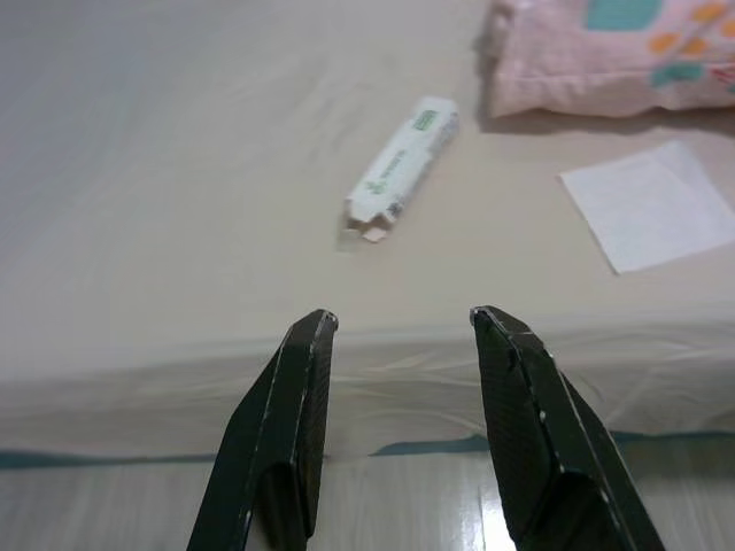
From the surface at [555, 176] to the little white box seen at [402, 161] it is 13 cm.
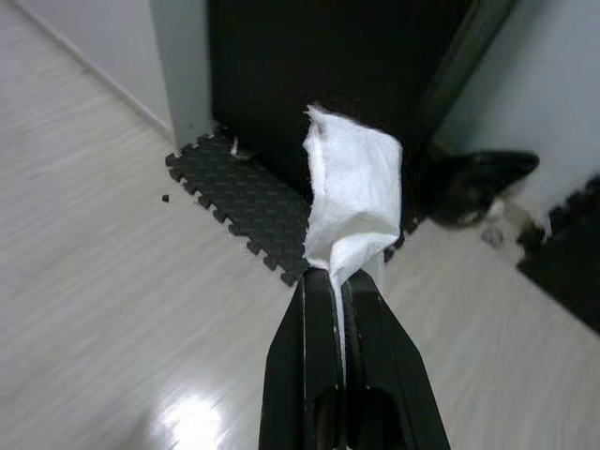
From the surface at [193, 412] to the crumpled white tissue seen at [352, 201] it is 75 cm.
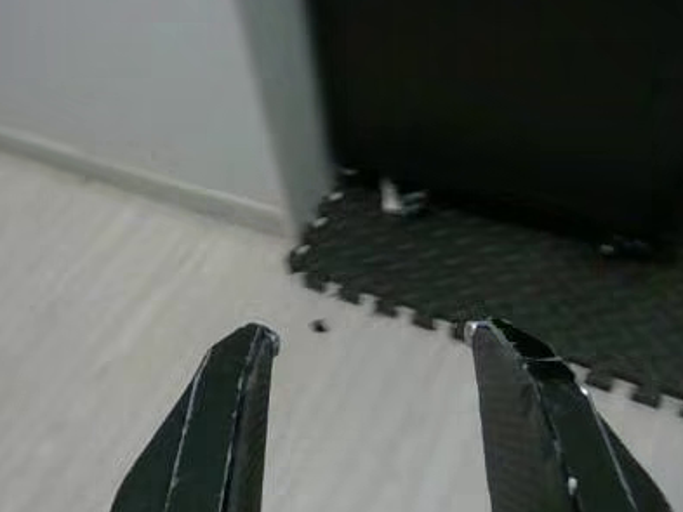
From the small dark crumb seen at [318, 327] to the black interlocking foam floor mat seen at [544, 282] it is 30 cm.
